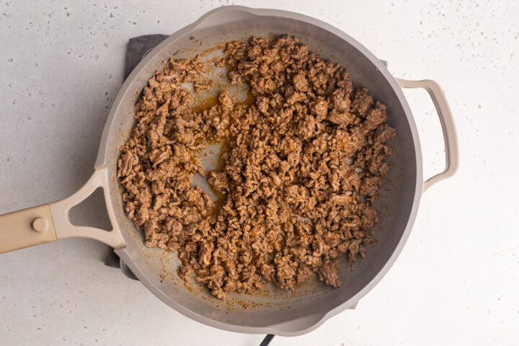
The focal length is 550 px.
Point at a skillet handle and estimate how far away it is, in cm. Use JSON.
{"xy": [445, 127], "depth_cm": 43.8}
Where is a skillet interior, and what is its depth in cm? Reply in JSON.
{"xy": [311, 291], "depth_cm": 48.0}
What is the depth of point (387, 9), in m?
0.497
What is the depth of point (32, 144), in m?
0.460
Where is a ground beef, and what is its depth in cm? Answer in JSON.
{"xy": [260, 172], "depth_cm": 47.1}
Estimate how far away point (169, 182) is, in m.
0.463
